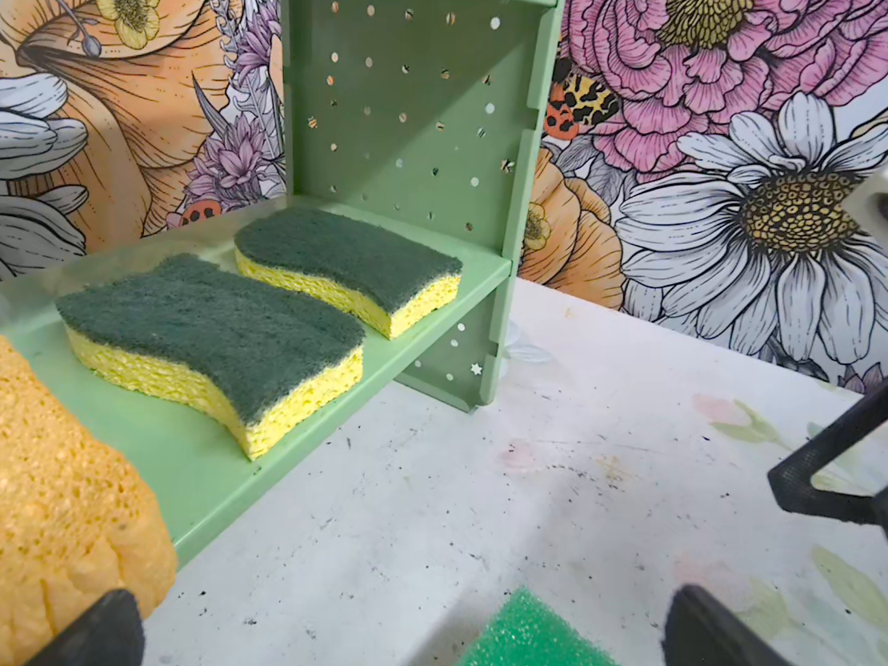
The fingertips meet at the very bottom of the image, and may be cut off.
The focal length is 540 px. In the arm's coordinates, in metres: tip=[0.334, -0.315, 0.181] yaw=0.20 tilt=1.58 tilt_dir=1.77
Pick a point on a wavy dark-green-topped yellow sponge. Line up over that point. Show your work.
Wavy dark-green-topped yellow sponge: pixel (188, 334)
Where the gripper would land: below the picture
Error right in the picture ≈ -0.078 m
Error up in the picture ≈ 0.117 m
Picture right, in the arm's axes = (cos(yaw), sin(yaw)) = (cos(0.20), sin(0.20)) = (0.980, 0.199)
Picture up, in the arm's axes = (-sin(yaw), cos(yaw)) = (-0.199, 0.980)
Move = error right × picture right + error up × picture up = -0.078 × (0.980, 0.199) + 0.117 × (-0.199, 0.980) = (-0.100, 0.099) m
Target = tip + move = (0.334, -0.315) + (-0.100, 0.099) = (0.234, -0.216) m
Distance to move = √((-0.100)² + 0.099²) = 0.141 m
Lined up to begin with (within 0.02 m)? 0.141 ≥ 0.02, so no
